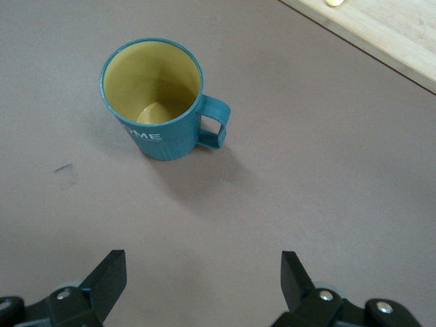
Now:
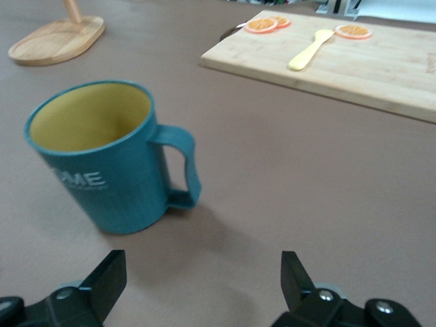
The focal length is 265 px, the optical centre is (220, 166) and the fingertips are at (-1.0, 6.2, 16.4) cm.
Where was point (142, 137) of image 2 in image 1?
[193, 111]
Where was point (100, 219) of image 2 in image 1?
[147, 150]
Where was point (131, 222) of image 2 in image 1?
[171, 155]
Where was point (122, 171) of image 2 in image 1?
[175, 132]
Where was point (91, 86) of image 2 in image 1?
[147, 42]
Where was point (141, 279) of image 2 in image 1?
[176, 194]
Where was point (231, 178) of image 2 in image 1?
[249, 123]
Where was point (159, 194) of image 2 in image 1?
[194, 138]
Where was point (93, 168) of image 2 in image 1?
[156, 132]
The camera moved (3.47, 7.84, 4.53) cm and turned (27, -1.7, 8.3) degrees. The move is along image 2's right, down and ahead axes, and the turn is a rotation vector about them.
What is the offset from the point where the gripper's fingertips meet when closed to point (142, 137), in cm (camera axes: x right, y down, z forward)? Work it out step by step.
In image 1: (193, 111)
Lens distortion: small
Without the rotation = (193, 111) rotated by (-27, 1.7, -8.3) degrees = (202, 242)
Disparity in y = 242 - 137 = 105 px
Pixels from centre = 242 - 166 = 76 px
Depth = (focal length · move down - pixels from centre · move ahead) / disparity = (265 · 7.84 - 76 · 4.53) / 105 = (2077.6 - 344.28) / 105 = 1733.32 / 105 = 16.5 cm
Right of the camera = (x - centre x) · depth / focal length = (142 - 220) · 16.5 / 265 = -4.9 cm
Down from the camera = (y - centre y) · depth / focal length = (137 - 166) · 16.5 / 265 = -1.8 cm
From the fingertips = (right, down, depth) - fingertips = (-4.9, -1.8, 16.5) - (-1.0, 6.2, 16.4) = (-3.9, -8.0, 0.1) cm
If I closed now, would that point be between the fingertips? no
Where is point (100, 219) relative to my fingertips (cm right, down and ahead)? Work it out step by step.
In image 1: (147, 150)
Lens distortion: small
Without the rotation = (147, 150) rotated by (-27, 1.7, -8.3) degrees = (157, 292)
Disparity in y = 292 - 219 = 73 px
Pixels from centre = 292 - 166 = 126 px
Depth = (focal length · move down - pixels from centre · move ahead) / disparity = (265 · 7.84 - 126 · 4.53) / 73 = (2077.6 - 570.78) / 73 = 1506.82 / 73 = 20.6 cm
Right of the camera = (x - centre x) · depth / focal length = (100 - 220) · 20.6 / 265 = -9.3 cm
Down from the camera = (y - centre y) · depth / focal length = (219 - 166) · 20.6 / 265 = 4.1 cm
From the fingertips = (right, down, depth) - fingertips = (-9.3, 4.1, 20.6) - (-1.0, 6.2, 16.4) = (-8.3, -2.1, 4.2) cm
If I closed now, would that point be between the fingertips? no
